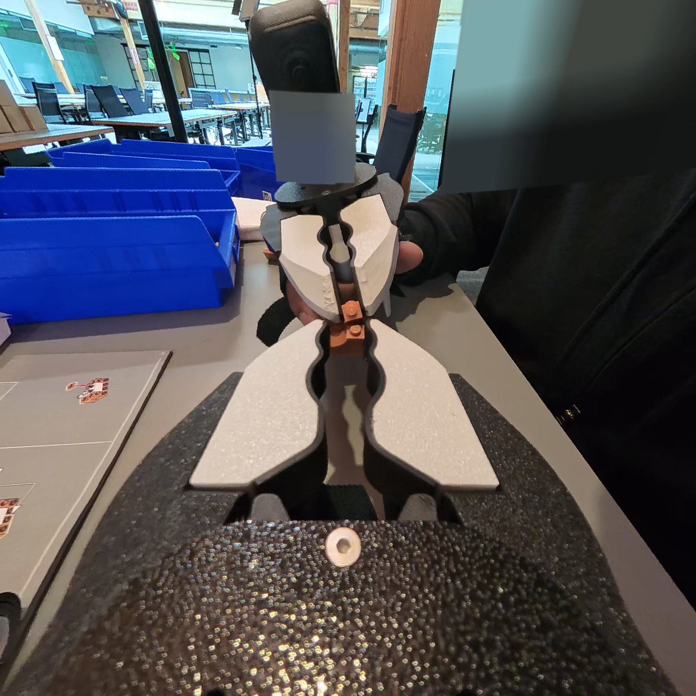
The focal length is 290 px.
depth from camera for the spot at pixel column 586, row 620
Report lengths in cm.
4.3
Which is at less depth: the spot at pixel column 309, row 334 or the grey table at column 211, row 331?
spot at pixel column 309, row 334
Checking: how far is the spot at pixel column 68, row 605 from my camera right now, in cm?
4.6
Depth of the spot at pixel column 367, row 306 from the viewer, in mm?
131
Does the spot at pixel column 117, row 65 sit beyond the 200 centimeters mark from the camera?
yes
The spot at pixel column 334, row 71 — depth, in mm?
168
